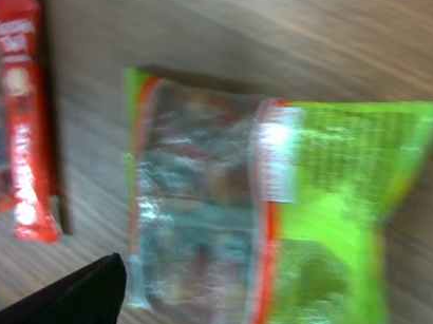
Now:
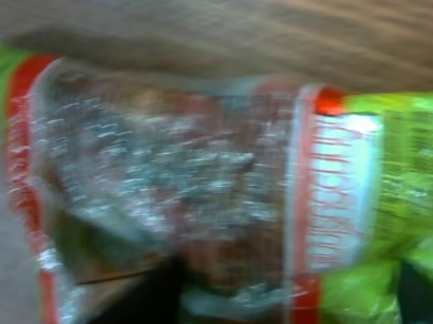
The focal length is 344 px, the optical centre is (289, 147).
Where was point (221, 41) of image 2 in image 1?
[269, 75]
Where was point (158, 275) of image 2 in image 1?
on the gripper
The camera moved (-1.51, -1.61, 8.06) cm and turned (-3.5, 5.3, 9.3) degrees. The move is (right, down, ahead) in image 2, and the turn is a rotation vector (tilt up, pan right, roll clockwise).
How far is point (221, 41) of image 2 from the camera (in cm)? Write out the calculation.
Same point in image 1: (269, 75)
Lens distortion: small
With the camera's turn undone = (269, 75) rotated by (3.5, -5.3, -9.3) degrees = (223, 59)
Shift in y = 59 − 41 = 18 px
Pixels from centre = 59 − 147 = -88 px
Depth = (focal length × move down − pixels from centre × move ahead) ÷ shift = (344 × (-1.61) − (-88) × 8.06) ÷ 18 = (-553.84 − (-709.28)) ÷ 18 = 155.44 ÷ 18 = 8.6 cm
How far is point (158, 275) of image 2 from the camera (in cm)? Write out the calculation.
Same point in image 1: it moves with the camera, so can't triangulate
Depth by eye ≈ 7.8 cm
